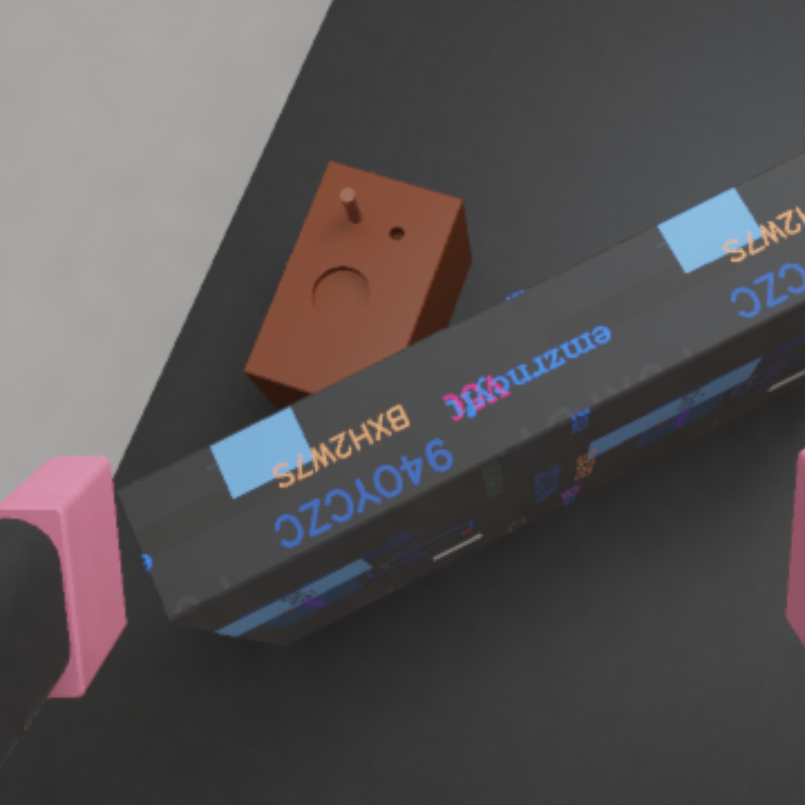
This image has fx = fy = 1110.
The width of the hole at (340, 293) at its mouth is 2.0 cm.
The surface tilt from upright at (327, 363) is 90°.
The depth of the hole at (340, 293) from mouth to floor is 0.4 cm.
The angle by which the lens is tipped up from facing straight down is 17°.
